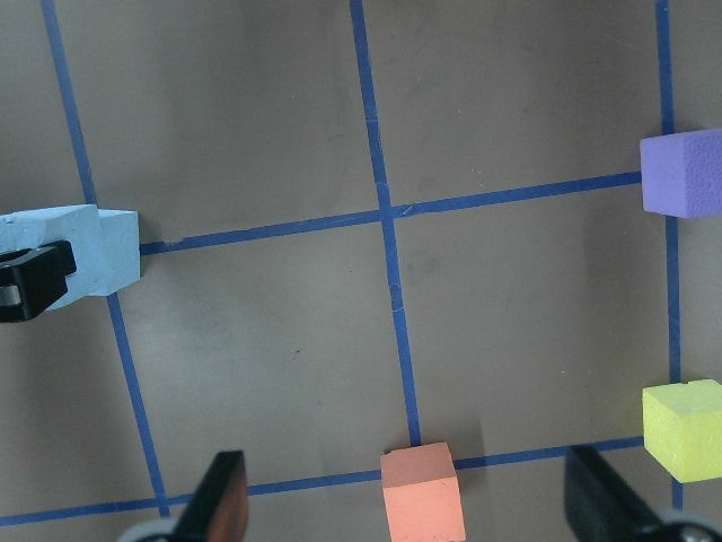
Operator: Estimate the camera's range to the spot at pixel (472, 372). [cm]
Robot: Approx. 46.6 cm
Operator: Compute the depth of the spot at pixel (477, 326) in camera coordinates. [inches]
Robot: Approx. 18.0 in
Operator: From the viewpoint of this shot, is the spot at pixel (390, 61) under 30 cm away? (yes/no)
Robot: No
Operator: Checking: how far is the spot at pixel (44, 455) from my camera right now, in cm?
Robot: Approx. 48.7 cm
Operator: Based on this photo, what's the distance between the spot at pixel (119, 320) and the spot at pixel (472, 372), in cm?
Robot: Approx. 31.5 cm
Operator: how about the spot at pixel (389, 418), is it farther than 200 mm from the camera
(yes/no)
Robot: Yes
